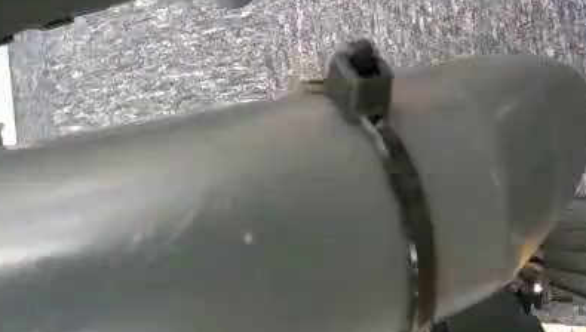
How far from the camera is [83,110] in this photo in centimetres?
99.9

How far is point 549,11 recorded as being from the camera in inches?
22.73

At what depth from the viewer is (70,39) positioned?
100.7 centimetres

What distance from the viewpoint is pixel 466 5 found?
62.6 cm

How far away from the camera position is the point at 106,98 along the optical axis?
96.5cm

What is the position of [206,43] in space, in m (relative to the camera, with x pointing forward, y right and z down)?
(0.835, -0.110, -0.160)

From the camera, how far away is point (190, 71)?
855 millimetres

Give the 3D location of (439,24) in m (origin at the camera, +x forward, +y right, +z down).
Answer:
(0.644, 0.150, -0.145)

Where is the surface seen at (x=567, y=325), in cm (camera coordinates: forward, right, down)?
(59.5, 25.6, 14.8)

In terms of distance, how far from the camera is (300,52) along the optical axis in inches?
29.57

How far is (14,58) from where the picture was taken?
1104 mm

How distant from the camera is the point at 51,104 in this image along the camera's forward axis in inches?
41.31
